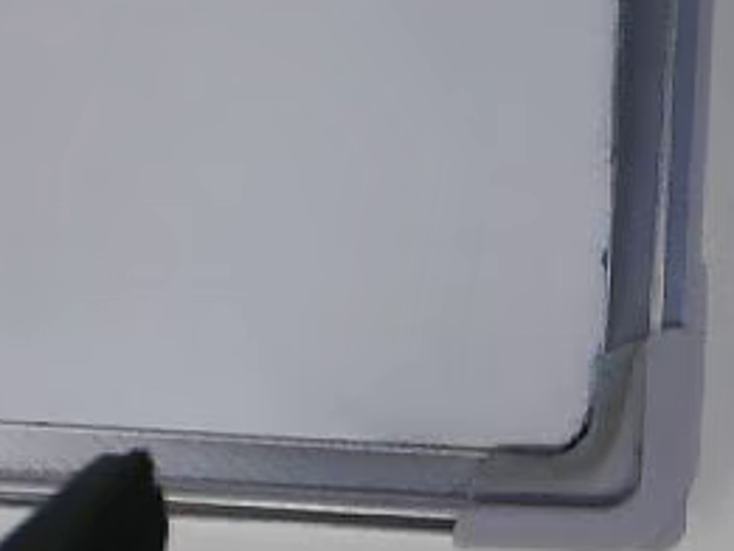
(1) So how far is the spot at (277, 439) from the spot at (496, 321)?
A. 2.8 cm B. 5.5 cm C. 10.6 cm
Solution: B.
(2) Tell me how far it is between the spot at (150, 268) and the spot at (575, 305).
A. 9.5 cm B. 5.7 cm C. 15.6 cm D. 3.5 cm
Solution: A.
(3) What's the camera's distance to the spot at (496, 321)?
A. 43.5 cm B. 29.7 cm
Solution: B.
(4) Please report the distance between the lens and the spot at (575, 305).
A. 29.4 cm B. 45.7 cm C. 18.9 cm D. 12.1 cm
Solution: A.
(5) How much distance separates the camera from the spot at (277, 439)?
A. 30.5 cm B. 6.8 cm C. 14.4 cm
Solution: A.
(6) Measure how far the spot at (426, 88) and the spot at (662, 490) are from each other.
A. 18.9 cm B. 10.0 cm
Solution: B.
